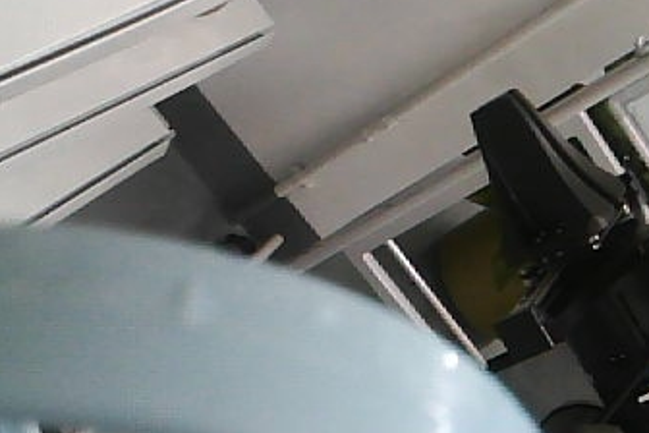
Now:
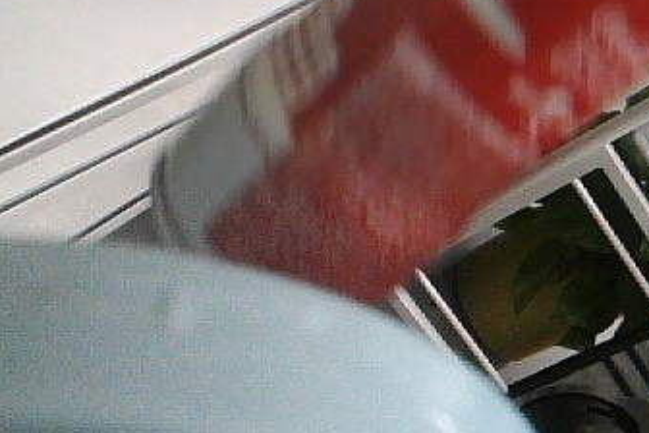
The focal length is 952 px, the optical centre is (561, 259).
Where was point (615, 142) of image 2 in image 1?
[589, 109]
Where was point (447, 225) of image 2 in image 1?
moved
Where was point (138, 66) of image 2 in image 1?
[76, 24]
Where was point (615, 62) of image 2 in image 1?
moved
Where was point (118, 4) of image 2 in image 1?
out of view
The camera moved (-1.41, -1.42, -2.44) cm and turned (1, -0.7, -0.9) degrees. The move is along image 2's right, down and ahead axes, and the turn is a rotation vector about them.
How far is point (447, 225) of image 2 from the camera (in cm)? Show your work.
Same point in image 1: it moved, so can't triangulate
Estimated depth ≈ 18.2 cm
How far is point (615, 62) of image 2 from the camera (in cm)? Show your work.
Same point in image 1: it moved, so can't triangulate
Estimated depth ≈ 15.6 cm
